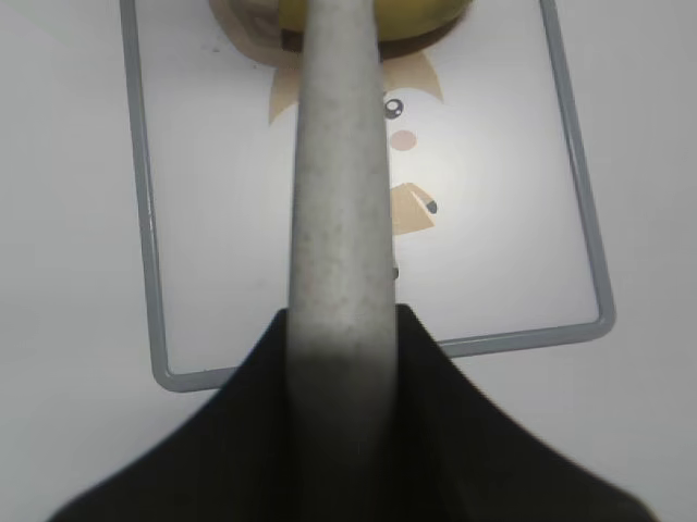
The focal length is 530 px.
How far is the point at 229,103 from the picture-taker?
270mm

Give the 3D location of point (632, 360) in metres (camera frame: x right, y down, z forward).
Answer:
(0.133, 0.057, 0.255)

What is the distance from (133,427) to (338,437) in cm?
21.6

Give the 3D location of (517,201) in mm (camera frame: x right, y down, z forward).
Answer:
(81, -19, 259)

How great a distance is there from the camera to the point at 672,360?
10.00 inches

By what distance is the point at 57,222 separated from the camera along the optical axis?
27.2cm

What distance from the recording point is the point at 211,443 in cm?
7.1

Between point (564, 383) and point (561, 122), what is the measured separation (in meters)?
0.126

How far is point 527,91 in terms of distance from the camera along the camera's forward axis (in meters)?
0.264

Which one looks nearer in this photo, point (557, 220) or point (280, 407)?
point (280, 407)

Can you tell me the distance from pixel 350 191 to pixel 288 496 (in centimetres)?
5.3

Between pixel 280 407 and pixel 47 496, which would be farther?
pixel 47 496

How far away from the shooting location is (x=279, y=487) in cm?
8.1

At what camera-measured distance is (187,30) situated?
0.274 metres

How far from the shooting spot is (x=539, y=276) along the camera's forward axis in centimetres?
25.6

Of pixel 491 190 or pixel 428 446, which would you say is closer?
pixel 428 446

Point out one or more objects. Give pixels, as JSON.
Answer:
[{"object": "banana", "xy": [419, 11]}]

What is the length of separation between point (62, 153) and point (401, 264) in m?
0.181
